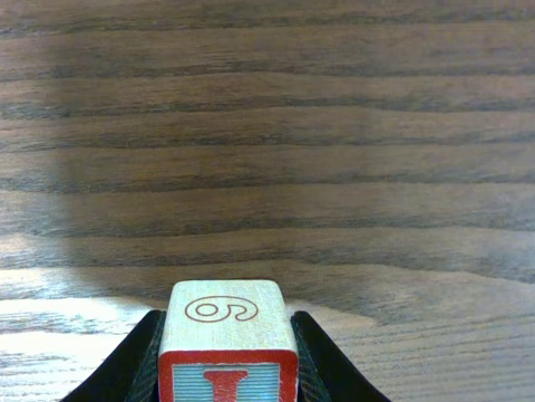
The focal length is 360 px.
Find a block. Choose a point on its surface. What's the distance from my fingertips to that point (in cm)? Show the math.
Where the fingertips would meet: at (222, 329), depth ≈ 9.5 cm
Block: at (229, 345), depth ≈ 7.6 cm
Forward = object depth − fingertip depth = 7.6 − 9.5 = -1.9 cm
Right of the fingertips ≈ 0.2 cm
Down from the fingertips ≈ -0.4 cm
Straight-line distance = √(forward² + right² + down²) = √((-1.9)² + 0.2² + (-0.4)²) = 2.0 cm
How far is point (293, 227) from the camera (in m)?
0.10
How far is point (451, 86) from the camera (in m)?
0.09
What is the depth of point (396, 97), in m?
0.09
